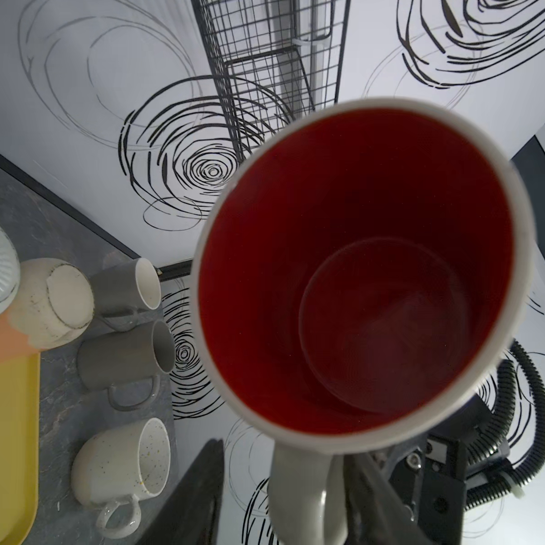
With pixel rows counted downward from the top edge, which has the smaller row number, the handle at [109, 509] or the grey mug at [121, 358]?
the grey mug
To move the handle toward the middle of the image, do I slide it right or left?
right
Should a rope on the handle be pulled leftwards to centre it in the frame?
no
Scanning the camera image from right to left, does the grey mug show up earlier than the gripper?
no
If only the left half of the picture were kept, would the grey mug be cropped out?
no
